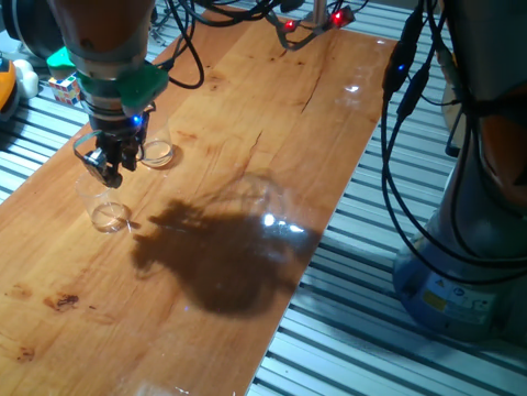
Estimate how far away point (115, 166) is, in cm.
79.9
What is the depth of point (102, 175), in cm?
77.3
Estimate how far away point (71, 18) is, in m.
0.545
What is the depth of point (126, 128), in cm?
72.5
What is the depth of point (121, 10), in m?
0.538
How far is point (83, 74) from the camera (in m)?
0.630
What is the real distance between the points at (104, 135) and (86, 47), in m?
0.168
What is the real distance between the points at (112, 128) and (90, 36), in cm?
17.0
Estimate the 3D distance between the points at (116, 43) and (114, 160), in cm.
24.0
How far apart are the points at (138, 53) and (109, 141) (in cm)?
16.4
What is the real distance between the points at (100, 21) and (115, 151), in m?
0.259
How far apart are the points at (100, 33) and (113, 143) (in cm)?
22.6
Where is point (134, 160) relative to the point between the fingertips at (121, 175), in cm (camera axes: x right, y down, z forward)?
2.4, -2.6, -0.8
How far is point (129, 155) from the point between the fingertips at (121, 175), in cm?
3.9
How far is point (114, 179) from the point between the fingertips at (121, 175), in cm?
4.0
